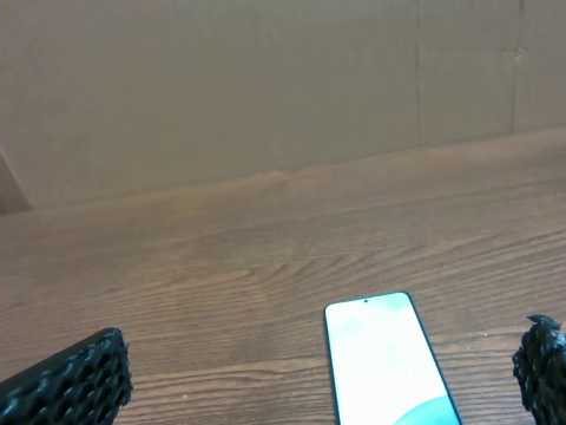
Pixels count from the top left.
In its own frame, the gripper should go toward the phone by 0.053 m to the right and 0.146 m down.
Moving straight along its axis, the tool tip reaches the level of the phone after 0.113 m.
